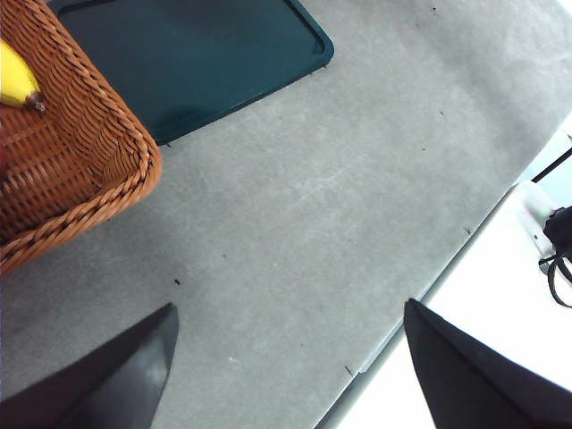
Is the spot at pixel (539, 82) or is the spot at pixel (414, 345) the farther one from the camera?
the spot at pixel (539, 82)
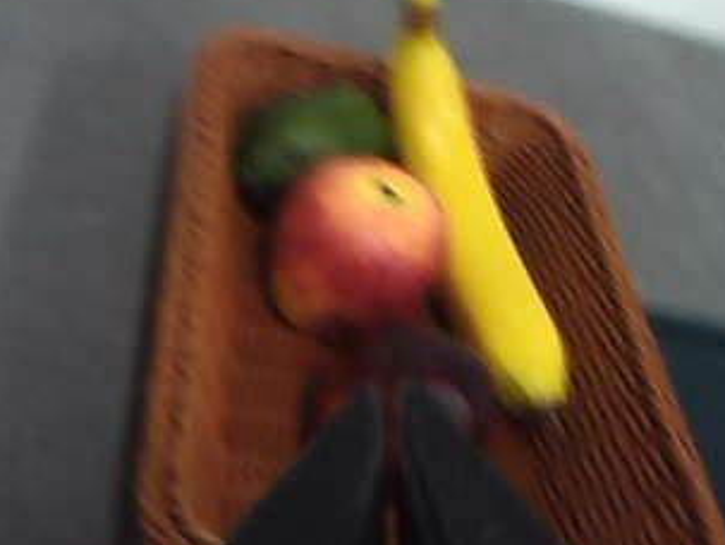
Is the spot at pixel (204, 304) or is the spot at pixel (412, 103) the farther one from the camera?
the spot at pixel (412, 103)
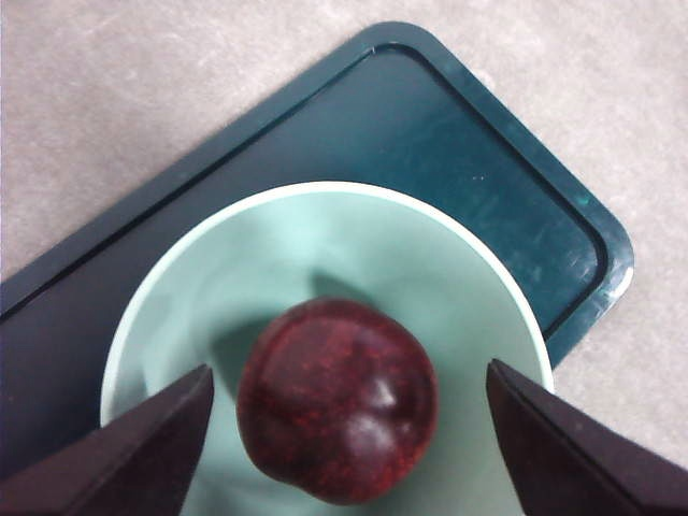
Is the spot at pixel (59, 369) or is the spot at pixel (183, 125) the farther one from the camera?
the spot at pixel (183, 125)
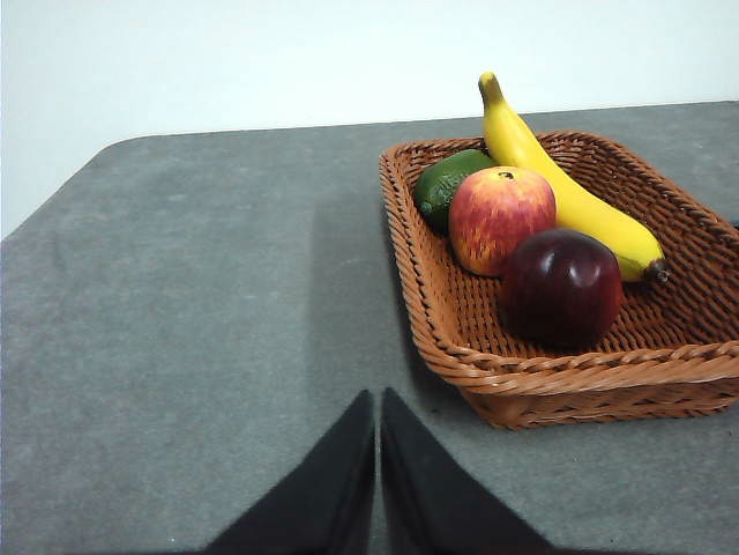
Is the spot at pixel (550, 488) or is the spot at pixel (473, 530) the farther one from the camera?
the spot at pixel (550, 488)
